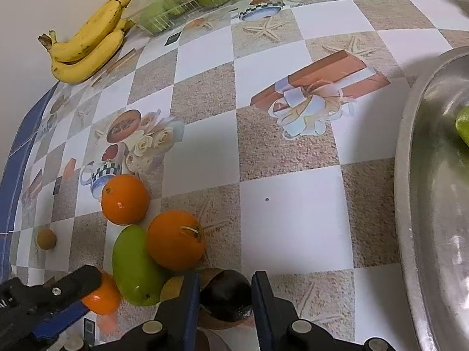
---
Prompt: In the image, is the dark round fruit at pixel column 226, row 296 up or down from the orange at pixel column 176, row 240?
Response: Down

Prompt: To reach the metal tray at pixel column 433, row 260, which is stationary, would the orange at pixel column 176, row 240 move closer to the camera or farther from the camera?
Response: Closer

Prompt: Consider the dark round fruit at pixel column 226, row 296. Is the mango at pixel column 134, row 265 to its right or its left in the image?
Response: Left

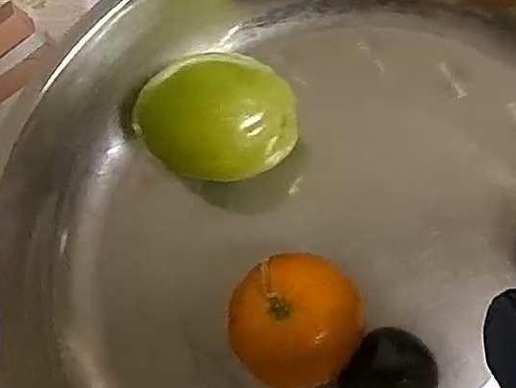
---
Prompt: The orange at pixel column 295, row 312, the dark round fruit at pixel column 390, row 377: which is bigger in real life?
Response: The orange

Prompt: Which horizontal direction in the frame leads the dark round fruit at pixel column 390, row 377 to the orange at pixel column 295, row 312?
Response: Left

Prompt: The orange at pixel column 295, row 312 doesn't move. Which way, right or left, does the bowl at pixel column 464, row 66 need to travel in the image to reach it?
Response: Left

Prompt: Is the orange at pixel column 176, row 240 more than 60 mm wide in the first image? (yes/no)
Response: No

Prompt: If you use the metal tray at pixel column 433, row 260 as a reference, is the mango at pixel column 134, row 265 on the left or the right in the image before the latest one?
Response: Left

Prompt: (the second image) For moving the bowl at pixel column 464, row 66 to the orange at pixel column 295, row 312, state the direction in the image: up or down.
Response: Down

